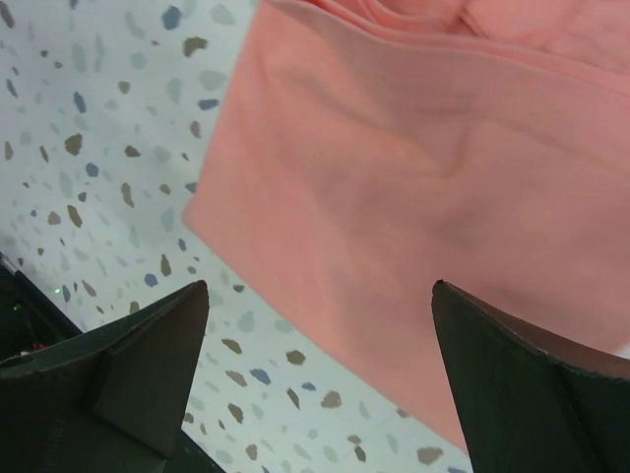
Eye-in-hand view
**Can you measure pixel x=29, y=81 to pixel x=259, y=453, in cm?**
approx 36.1 centimetres

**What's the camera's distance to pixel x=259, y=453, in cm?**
It's about 33.1 centimetres away.

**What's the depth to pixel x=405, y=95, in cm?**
I'd say 17.5 centimetres.

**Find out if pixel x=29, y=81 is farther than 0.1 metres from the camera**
yes

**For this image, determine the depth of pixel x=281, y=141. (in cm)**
Approximately 21.6 centimetres.

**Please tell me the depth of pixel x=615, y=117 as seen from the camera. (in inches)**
5.9 inches or so.

